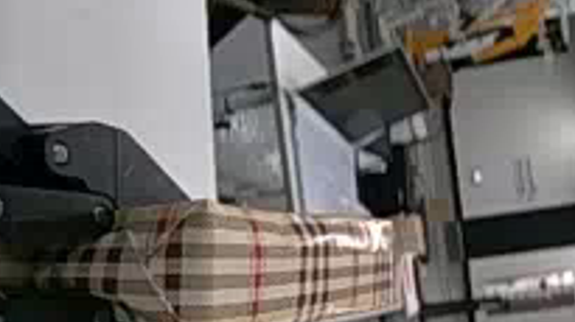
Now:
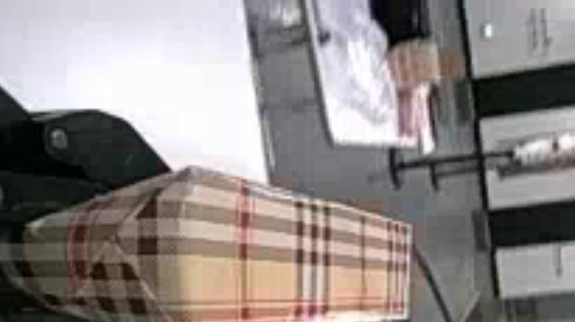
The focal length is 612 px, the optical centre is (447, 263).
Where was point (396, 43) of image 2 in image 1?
[382, 215]
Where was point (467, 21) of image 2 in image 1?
[456, 167]
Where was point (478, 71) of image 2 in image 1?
[467, 213]
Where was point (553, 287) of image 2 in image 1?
out of view
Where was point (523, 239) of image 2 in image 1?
out of view
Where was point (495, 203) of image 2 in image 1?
out of view
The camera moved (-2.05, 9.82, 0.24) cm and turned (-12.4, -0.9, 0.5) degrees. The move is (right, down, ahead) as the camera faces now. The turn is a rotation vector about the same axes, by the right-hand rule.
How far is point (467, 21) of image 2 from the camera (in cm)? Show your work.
Same point in image 1: (456, 167)
Lens distortion: small
With the camera's turn undone = (456, 167) rotated by (12.4, 0.9, -0.5) degrees = (465, 24)
Parallax in y = 24 - 21 = 3 px, too small to triangulate
Estimated depth ≈ 1023.0 cm
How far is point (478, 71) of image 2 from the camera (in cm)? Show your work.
Same point in image 1: (467, 213)
Lens distortion: small
With the camera's turn undone = (467, 213) rotated by (12.4, 0.9, -0.5) degrees = (477, 75)
Parallax in y = 75 - 71 = 4 px, too small to triangulate
Estimated depth ≈ 1033.8 cm
